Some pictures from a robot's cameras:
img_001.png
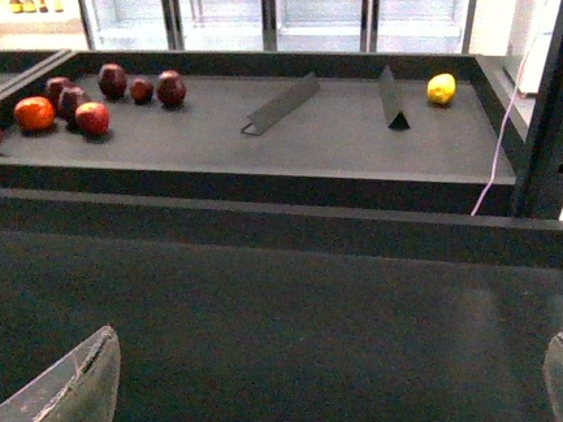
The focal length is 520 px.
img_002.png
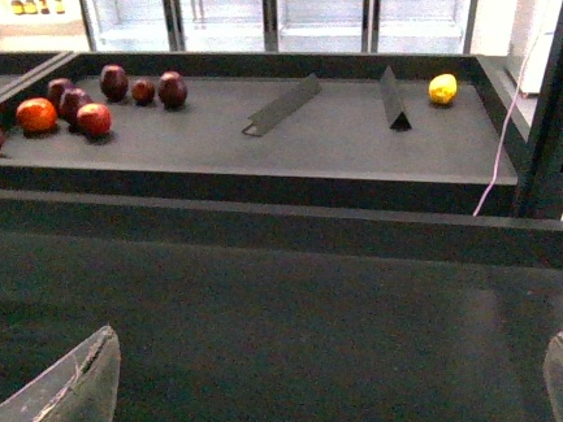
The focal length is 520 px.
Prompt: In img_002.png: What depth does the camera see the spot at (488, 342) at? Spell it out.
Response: Sixty-four centimetres.

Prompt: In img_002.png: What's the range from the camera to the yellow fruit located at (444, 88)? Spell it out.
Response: One hundred twenty-nine centimetres.

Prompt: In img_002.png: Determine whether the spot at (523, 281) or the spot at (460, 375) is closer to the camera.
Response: The spot at (460, 375).

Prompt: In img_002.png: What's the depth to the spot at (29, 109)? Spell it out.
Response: One hundred twenty-three centimetres.

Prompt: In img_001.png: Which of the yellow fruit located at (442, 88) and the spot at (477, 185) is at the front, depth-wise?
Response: The spot at (477, 185).

